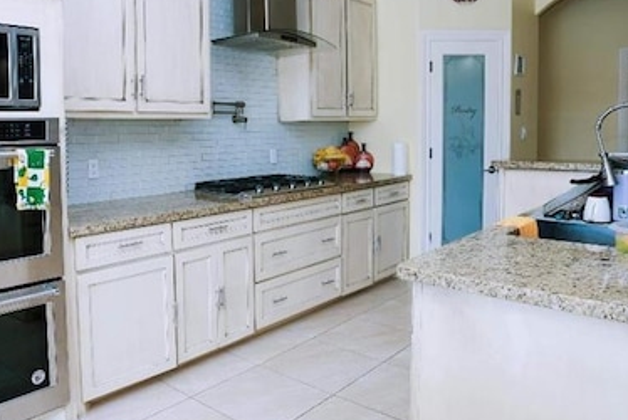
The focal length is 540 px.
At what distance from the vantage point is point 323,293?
389 cm

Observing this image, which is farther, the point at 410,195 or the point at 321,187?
the point at 410,195

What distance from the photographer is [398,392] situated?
2.87 meters

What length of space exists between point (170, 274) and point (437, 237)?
2.77 m

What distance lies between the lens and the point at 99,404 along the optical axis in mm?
2582

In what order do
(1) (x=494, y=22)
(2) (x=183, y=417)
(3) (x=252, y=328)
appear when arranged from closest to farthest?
(2) (x=183, y=417), (3) (x=252, y=328), (1) (x=494, y=22)

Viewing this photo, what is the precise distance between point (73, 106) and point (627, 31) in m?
6.55

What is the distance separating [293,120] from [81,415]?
260 cm

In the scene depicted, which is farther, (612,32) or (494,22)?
(612,32)

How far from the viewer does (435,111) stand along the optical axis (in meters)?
4.75

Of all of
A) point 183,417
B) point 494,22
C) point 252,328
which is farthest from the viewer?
point 494,22

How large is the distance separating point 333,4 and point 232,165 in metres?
1.55

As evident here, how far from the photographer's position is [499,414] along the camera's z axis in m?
1.60

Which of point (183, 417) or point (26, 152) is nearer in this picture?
point (26, 152)

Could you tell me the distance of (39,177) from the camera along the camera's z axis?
6.74 ft

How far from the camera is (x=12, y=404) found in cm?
213

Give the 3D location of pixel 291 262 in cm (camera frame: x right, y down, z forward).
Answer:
(-16, 34, 357)

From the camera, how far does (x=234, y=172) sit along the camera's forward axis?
12.8ft

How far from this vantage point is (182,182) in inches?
138

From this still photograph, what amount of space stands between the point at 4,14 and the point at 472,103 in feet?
12.5

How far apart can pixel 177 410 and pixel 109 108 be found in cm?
152

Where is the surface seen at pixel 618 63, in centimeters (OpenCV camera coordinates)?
(350, -174, 675)

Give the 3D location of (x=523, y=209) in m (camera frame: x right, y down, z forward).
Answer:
(1.49, -0.02, 4.22)
